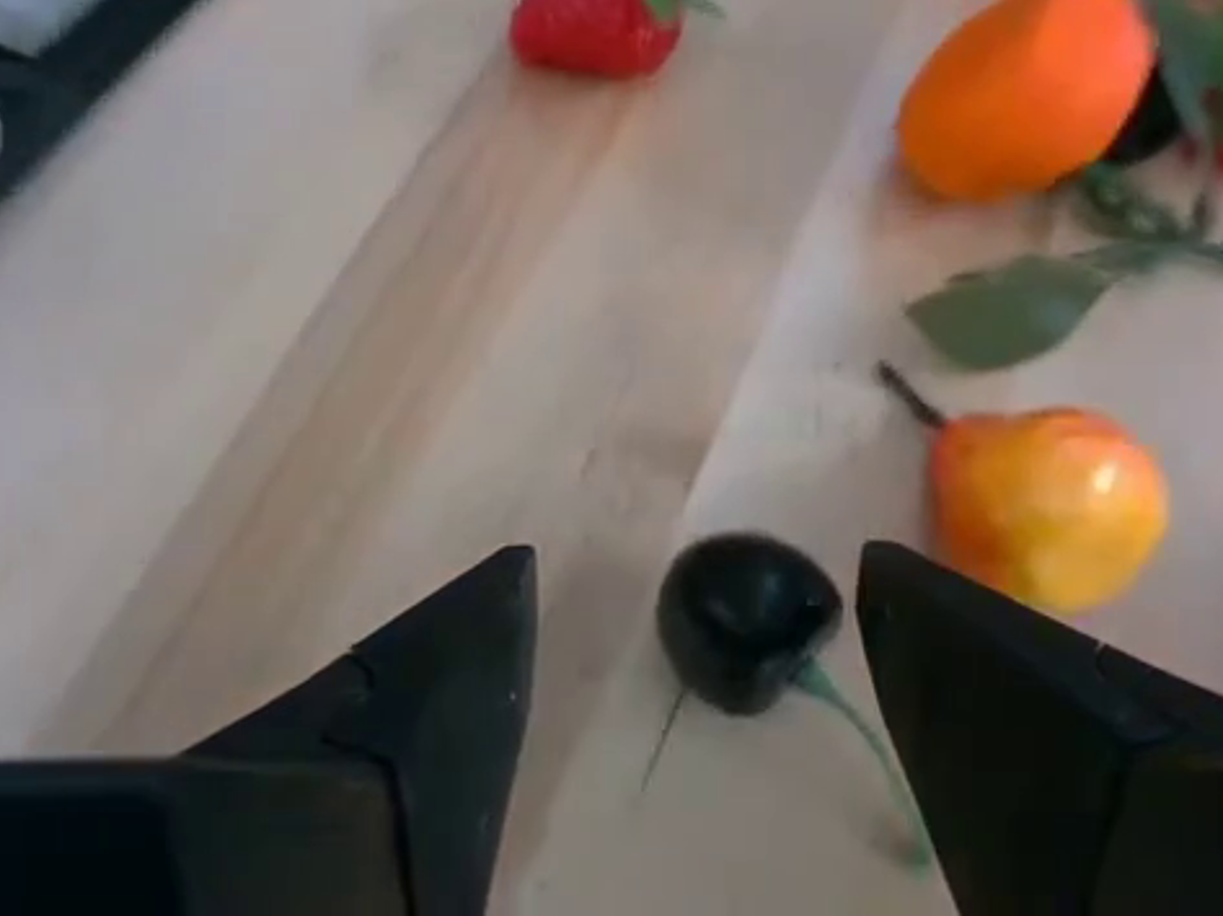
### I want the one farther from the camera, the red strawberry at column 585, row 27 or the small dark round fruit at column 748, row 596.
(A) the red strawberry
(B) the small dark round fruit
A

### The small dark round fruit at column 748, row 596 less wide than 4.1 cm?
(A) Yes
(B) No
A

